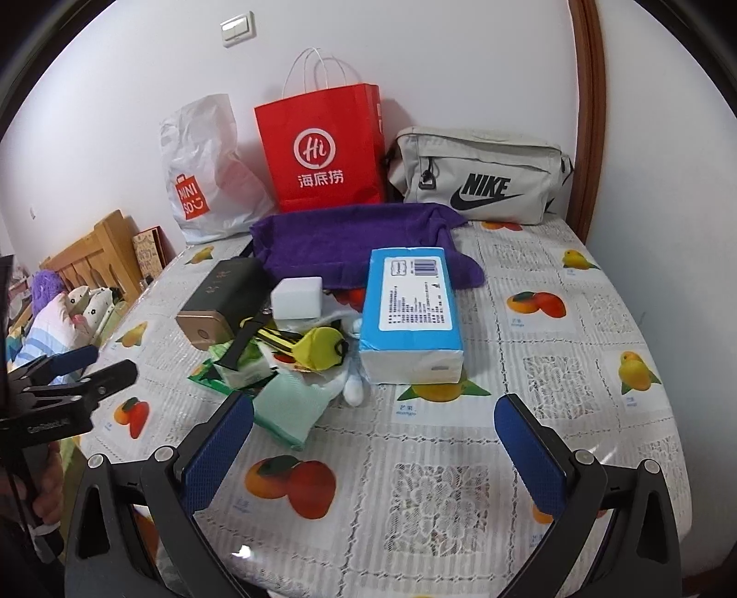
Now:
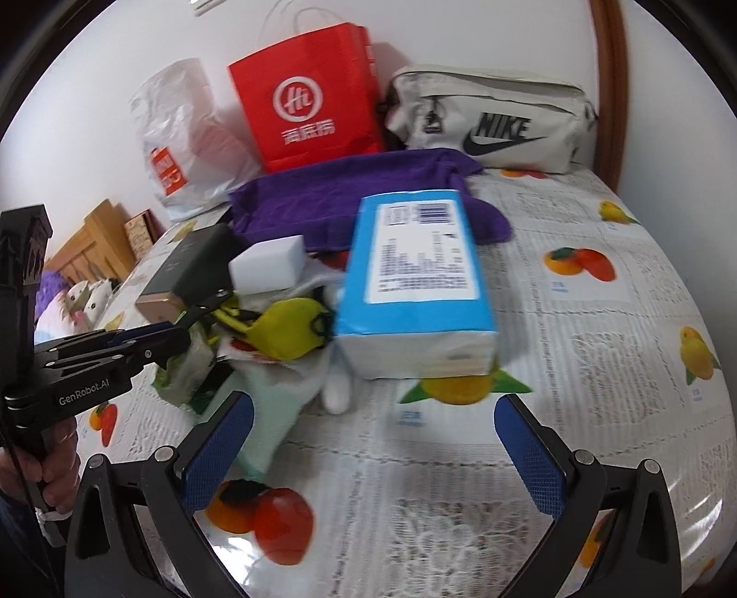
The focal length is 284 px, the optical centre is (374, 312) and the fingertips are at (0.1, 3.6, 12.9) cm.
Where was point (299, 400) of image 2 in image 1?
[327, 397]
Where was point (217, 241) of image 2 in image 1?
[251, 272]
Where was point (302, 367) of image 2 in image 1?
[328, 375]
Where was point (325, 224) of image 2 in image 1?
[340, 268]
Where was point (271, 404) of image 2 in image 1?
[307, 397]
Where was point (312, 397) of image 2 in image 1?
[336, 395]
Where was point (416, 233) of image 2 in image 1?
[412, 283]
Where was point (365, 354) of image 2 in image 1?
[376, 364]
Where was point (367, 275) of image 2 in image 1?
[380, 311]
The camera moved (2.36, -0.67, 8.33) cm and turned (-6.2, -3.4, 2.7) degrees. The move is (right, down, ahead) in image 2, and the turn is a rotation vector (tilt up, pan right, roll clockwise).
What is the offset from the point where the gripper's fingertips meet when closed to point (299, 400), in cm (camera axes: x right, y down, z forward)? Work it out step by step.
In image 1: (327, 397)
Lens distortion: small
Without the rotation = (327, 397) rotated by (6.2, 3.4, -2.7) degrees = (348, 366)
Disparity in x = 348 - 299 = 49 px
Pixels from centre = 348 - 374 = -26 px
Depth = (focal length * move right - pixels from centre * move ahead) / disparity = (284 * 2.36 - (-26) * 8.33) / 49 = (670.24 - (-216.58)) / 49 = 886.82 / 49 = 18.1 cm
Right of the camera ~ -5.1 cm
Down from the camera ~ 5.9 cm
Offset = (right, down, depth) - fingertips = (-5.1, 5.9, 18.1) - (0.1, 3.6, 12.9) = (-5.2, 2.3, 5.2) cm
Between the fingers? no
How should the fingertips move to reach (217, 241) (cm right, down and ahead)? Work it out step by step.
In image 1: (251, 272)
Lens distortion: too large to triangulate
Depth by eye ~ 26.4 cm
Right of the camera ~ -16.8 cm
Down from the camera ~ -7.6 cm
Offset = (right, down, depth) - fingertips = (-16.8, -7.6, 26.4) - (0.1, 3.6, 12.9) = (-16.9, -11.2, 13.5) cm
Between the fingers? no
